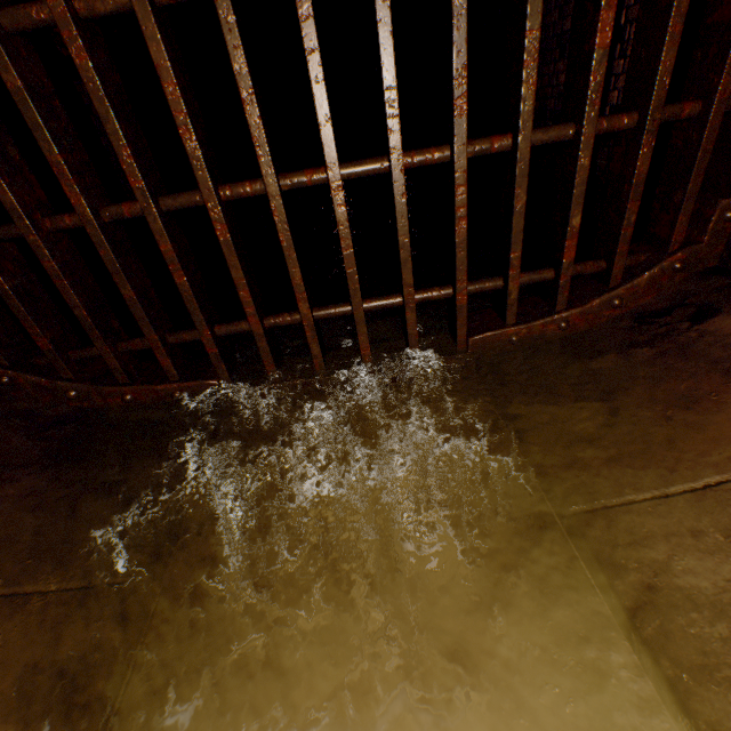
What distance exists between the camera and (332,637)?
127 cm

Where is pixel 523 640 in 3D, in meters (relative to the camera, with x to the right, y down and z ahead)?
(0.51, 0.89, 1.18)

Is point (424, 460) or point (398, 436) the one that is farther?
point (398, 436)

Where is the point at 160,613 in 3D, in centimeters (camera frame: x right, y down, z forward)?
(-80, 97, 142)

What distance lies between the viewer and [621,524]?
1.31 m

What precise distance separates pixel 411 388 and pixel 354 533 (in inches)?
40.0

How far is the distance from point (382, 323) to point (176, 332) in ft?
5.22

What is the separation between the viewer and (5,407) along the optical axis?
2119mm

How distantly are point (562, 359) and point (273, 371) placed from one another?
173 cm

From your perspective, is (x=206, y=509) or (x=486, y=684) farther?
(x=206, y=509)

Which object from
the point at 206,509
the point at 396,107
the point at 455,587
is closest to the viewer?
the point at 455,587

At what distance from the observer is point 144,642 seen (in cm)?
135

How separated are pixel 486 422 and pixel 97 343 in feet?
7.38

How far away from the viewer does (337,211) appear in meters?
1.81

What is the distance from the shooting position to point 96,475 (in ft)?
6.15

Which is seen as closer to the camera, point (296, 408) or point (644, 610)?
point (644, 610)

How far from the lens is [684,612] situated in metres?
1.07

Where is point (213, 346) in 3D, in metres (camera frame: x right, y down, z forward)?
(-0.91, -0.11, 2.17)

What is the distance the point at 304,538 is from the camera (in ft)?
5.23

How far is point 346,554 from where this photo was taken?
4.94 feet

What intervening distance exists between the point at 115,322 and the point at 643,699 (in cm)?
286

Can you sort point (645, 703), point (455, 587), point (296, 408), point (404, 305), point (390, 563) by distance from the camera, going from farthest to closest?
point (296, 408) → point (404, 305) → point (390, 563) → point (455, 587) → point (645, 703)

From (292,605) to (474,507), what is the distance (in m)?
0.83
